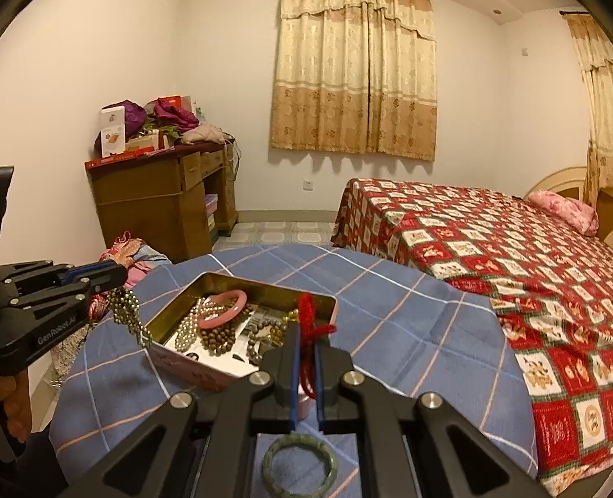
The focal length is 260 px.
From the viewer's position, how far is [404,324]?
32.4 cm

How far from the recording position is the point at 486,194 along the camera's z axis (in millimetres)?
1401

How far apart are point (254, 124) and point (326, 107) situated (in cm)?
63.2

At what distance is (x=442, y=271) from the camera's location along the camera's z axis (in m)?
0.48

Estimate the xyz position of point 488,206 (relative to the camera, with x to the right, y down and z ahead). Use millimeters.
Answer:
(976, -244, 1096)

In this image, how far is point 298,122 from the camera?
6.448 feet

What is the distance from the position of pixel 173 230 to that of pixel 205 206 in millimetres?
309

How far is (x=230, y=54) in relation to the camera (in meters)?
1.69

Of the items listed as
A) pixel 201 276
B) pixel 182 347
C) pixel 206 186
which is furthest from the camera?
pixel 206 186

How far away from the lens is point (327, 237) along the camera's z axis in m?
2.11

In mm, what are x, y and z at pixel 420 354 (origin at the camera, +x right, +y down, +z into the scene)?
(142, 129, 273)

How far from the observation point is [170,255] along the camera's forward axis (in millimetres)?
1213

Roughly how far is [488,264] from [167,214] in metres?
1.29

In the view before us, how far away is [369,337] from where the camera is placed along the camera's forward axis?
307 millimetres

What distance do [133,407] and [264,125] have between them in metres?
2.23

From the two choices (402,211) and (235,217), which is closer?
(402,211)

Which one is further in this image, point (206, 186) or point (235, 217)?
point (235, 217)
